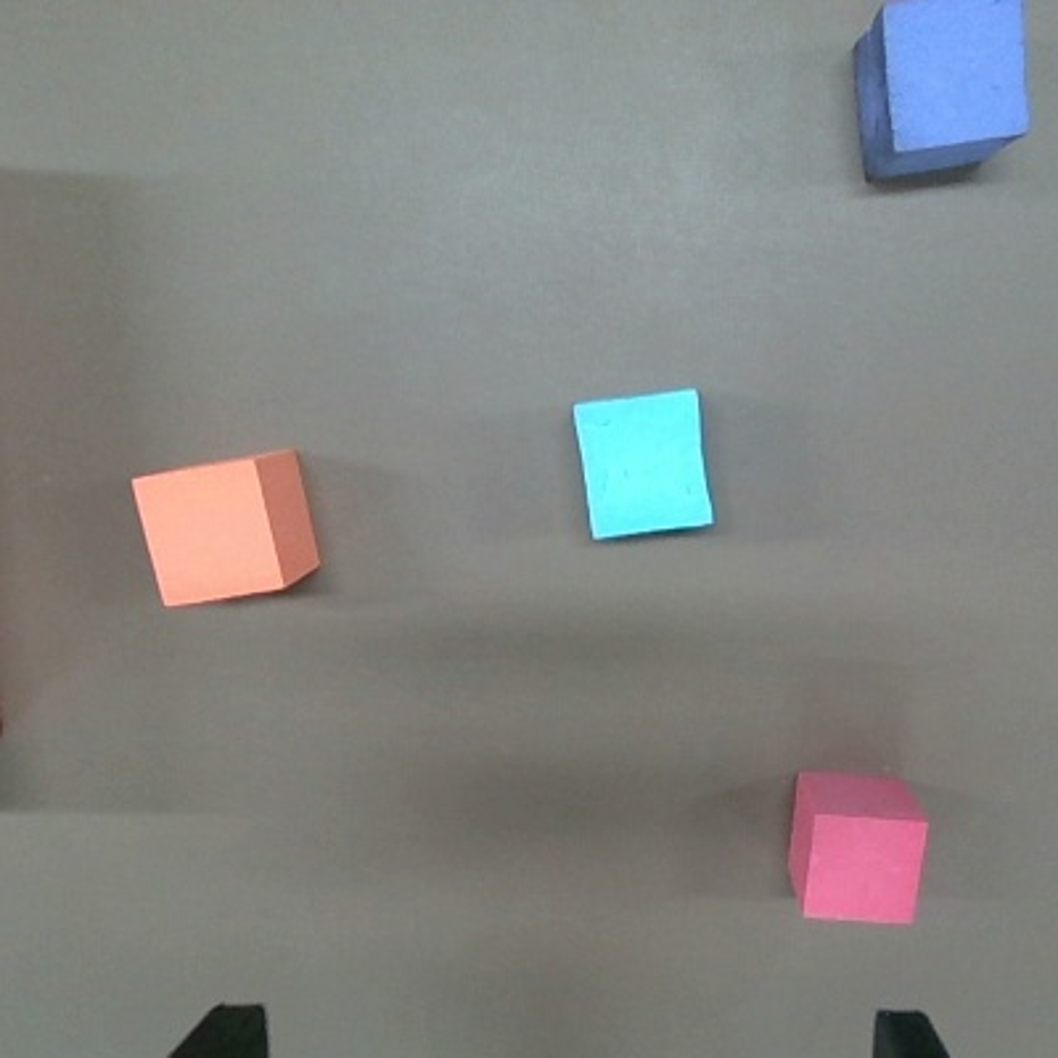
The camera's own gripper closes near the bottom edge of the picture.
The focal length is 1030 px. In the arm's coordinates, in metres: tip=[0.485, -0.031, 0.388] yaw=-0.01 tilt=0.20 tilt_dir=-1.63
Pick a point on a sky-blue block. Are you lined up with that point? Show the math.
Sky-blue block: pixel (641, 443)
Spot straight below the gripper: (627, 556)
Gap right in the image ≈ 0.008 m
Gap up in the image ≈ 0.063 m
Image right, in the arm's axes = (cos(yaw), sin(yaw)) = (cos(-0.01), sin(-0.01)) = (1.000, -0.010)
Image up, in the arm's axes = (-sin(yaw), cos(yaw)) = (0.010, 1.000)
Move = gap right × image right + gap up × image up = 0.008 × (1.000, -0.010) + 0.063 × (0.010, 1.000) = (0.009, 0.063) m
Goal = tip + move = (0.485, -0.031) + (0.009, 0.063) = (0.494, 0.032) m
Length of the move = √(0.009² + 0.063²) = 0.064 m
Lined up (within 0.02 m)? 0.064 ≥ 0.02, so no
